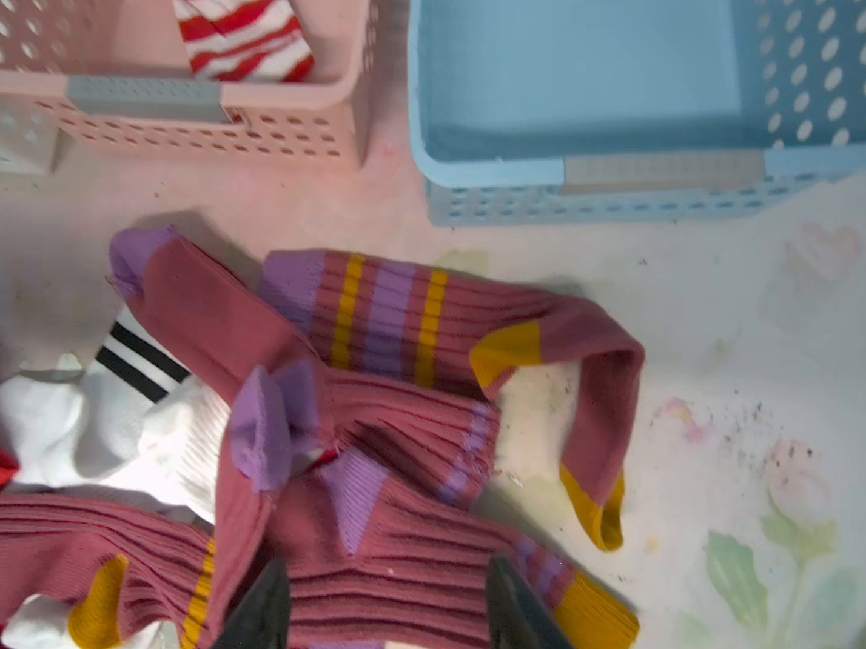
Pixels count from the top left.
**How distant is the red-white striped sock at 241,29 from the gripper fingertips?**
It measures 32.3 cm.

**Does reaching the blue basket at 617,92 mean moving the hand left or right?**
Pretty sure it's right.

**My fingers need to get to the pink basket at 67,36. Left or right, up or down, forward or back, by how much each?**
Shift 19.9 cm to the left, 13.4 cm up and 24.8 cm forward.

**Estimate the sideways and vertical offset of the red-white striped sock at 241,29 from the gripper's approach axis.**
To line the gripper up with the red-white striped sock at 241,29 in its own frame, it should move 9.5 cm to the left and 14.1 cm up.

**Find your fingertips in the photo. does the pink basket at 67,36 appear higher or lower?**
In the photo, the pink basket at 67,36 appears higher than the fingertips.

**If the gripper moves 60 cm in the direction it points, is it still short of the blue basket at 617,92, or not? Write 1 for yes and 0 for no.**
0

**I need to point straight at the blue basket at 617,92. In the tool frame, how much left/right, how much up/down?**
The in-plane displacement from the gripper axis to the blue basket at 617,92 amounts to 15.6 cm to the right and 10.5 cm up.

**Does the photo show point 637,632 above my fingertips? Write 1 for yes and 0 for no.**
0.

